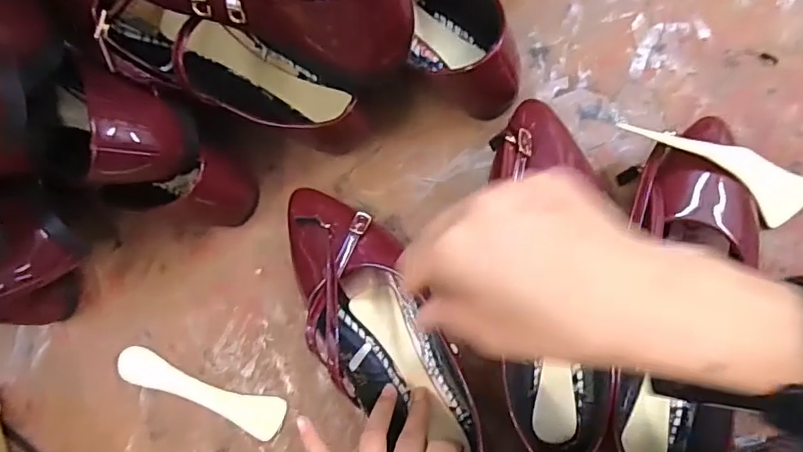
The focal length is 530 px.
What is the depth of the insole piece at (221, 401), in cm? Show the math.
Opposite edges: (116, 361), (283, 423)
True size ≈ 14.2 cm
Apparent size = √((283 - 116)² + (423 - 361)²) = 178 px
Depth = focal length × true size / apparent size = 530 × 14.2 / 178 = 42.3 cm
